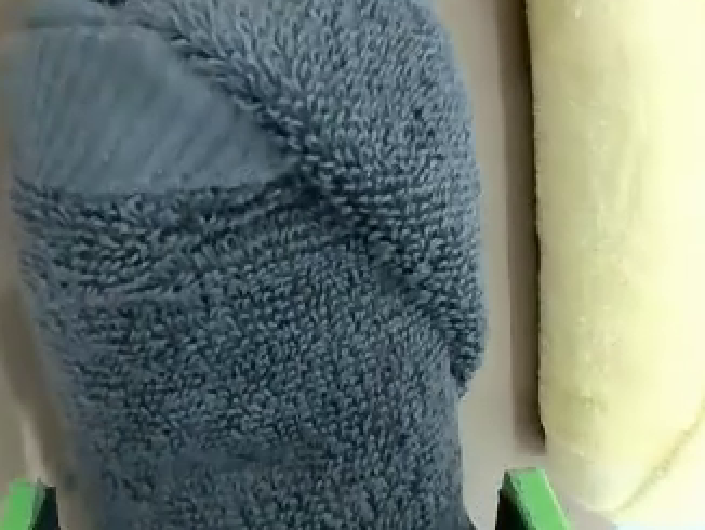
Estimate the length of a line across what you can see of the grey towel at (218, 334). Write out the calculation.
Actual size ≈ 7.0 cm
Edges: (35, 350), (485, 312)
Apparent size = √((485 − 35)² + (350 − 312)²) = 452 px
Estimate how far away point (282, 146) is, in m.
0.092
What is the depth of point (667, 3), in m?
0.183
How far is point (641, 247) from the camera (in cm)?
20.6
